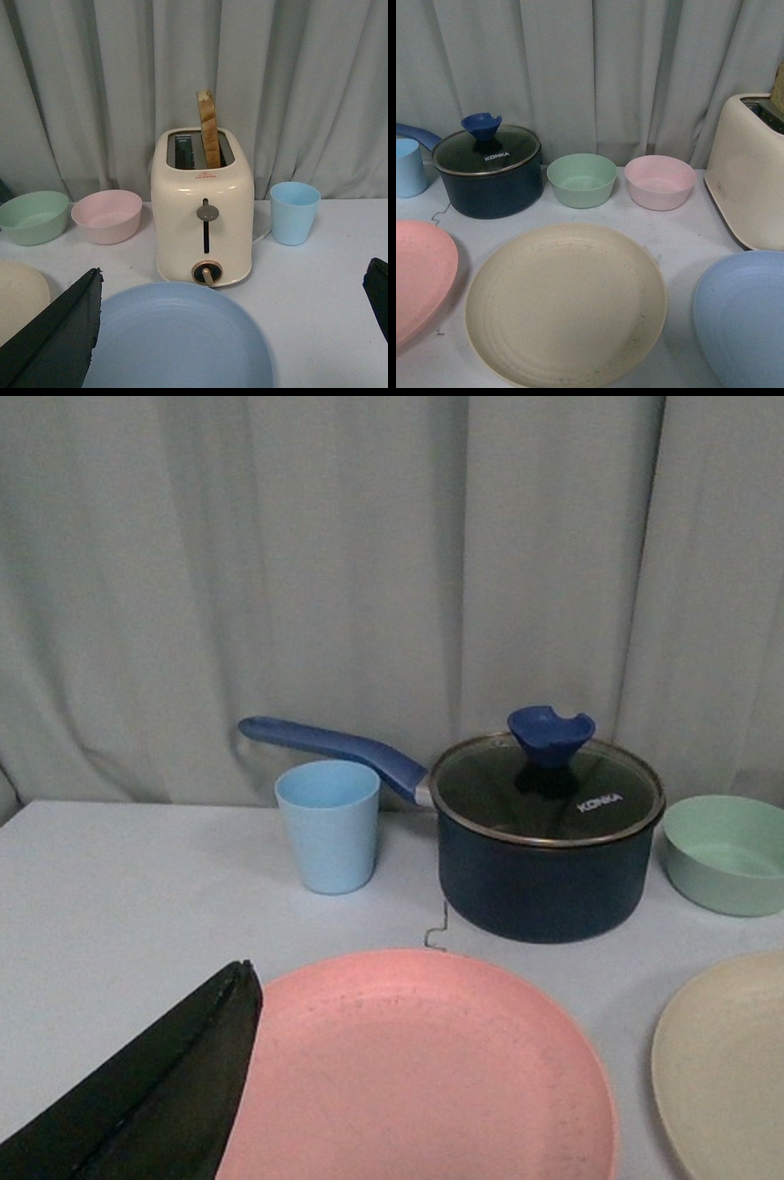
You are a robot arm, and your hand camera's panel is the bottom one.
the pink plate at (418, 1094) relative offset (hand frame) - 4 cm to the left / 25 cm down / 18 cm forward
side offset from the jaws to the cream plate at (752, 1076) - 15 cm to the right
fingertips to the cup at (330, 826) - 42 cm
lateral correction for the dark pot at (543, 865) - right
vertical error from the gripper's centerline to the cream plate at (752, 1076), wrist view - 25 cm down
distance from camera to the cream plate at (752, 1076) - 40 cm
